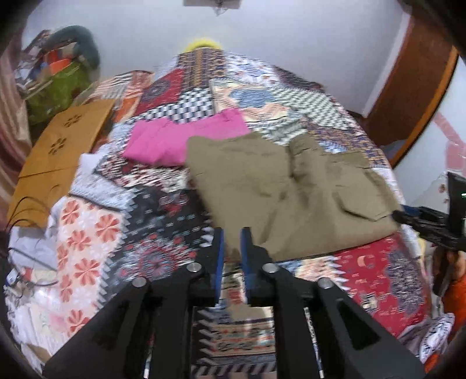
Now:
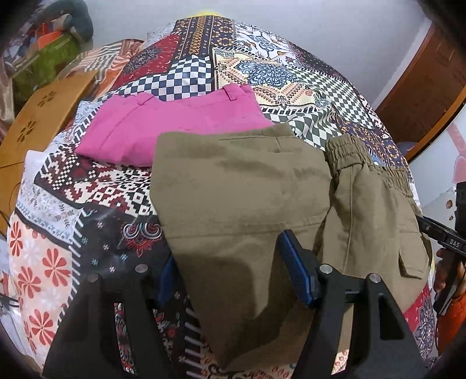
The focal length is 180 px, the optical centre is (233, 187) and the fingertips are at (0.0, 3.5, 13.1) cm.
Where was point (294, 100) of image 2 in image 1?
[272, 116]
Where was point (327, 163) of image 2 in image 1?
[288, 153]
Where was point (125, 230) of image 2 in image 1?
[161, 200]
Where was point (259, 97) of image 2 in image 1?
[246, 117]
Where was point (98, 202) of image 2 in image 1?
[143, 184]
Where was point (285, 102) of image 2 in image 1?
[265, 118]
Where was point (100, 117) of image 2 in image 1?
[135, 134]
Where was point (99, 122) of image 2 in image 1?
[136, 138]
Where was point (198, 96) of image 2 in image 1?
[203, 119]
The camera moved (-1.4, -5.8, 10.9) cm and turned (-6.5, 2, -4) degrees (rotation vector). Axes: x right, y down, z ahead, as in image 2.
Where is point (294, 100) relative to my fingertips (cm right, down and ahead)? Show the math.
In image 1: (272, 116)
Lens distortion: too large to triangulate
Depth by eye ≈ 27.0 cm
Right of the camera ≈ 10.5 cm
Down from the camera ≈ -15.0 cm
Offset = (right, down, depth) − fingertips = (10.5, -15.0, 27.0) − (0.0, 3.5, 13.1) = (10.5, -18.5, 13.9) cm
If I closed now, would that point be between the fingertips? no
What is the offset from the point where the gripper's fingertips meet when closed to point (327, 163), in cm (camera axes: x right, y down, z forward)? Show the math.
In image 1: (288, 153)
Lens distortion: too large to triangulate
Depth by eye ≈ 16.7 cm
Right of the camera ≈ 9.7 cm
Down from the camera ≈ -2.5 cm
Offset = (right, down, depth) − fingertips = (9.7, -2.5, 16.7) − (0.0, 3.5, 13.1) = (9.7, -6.0, 3.6) cm
If I closed now, would that point be between the fingertips? no
